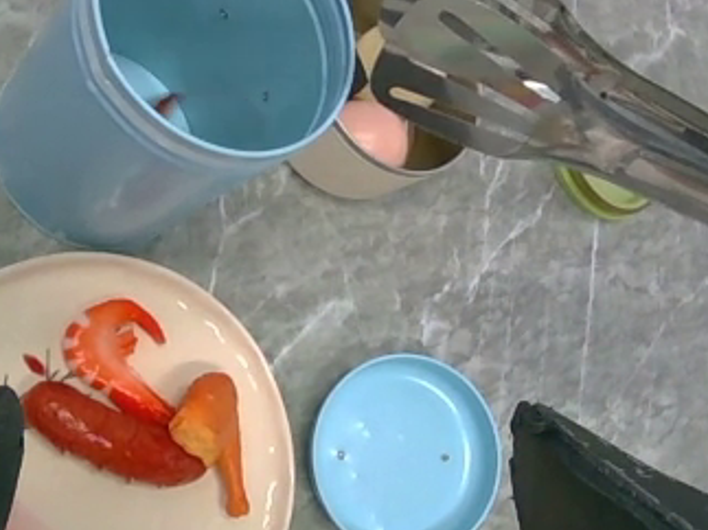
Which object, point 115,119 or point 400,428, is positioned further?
point 400,428

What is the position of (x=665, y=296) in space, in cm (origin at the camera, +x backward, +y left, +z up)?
(-68.2, -24.1, -2.6)

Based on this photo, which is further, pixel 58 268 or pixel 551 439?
pixel 58 268

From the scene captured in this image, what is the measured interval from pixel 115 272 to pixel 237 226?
0.269 feet

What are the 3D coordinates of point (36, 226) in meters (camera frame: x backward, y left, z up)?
(-0.409, 0.154, 0.019)

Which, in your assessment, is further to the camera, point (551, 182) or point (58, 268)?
point (551, 182)

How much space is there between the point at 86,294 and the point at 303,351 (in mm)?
130

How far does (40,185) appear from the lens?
37.6 cm

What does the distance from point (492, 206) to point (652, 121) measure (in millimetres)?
320

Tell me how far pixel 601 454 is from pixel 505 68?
0.166m

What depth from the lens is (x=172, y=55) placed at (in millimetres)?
427

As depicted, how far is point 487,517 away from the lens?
538 millimetres

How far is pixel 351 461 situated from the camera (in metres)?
0.479

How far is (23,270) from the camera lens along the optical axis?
0.388m

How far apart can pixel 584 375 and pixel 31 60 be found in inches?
16.92

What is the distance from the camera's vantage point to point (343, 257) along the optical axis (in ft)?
1.678

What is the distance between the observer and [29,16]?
42.8cm

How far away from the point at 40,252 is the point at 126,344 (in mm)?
61

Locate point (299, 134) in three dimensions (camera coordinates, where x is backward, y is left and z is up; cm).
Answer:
(-33.7, 2.2, 5.0)

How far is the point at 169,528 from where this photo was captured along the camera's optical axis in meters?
0.409

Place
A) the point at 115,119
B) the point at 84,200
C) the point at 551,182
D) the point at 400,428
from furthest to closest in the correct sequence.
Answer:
the point at 551,182
the point at 400,428
the point at 84,200
the point at 115,119

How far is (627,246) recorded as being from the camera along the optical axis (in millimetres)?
666

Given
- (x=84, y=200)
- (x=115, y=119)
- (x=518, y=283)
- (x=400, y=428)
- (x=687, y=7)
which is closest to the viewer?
(x=115, y=119)
